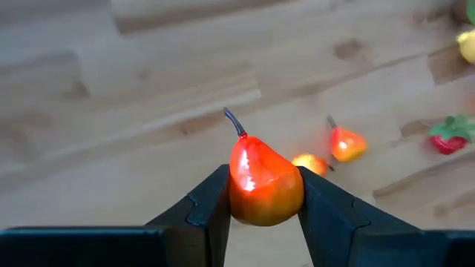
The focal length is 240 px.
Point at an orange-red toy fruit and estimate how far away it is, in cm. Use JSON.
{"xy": [266, 185], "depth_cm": 8.4}
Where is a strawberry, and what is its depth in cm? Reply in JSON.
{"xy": [450, 139], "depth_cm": 25.1}
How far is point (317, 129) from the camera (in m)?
0.25
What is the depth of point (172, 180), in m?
0.22
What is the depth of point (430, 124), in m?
0.28
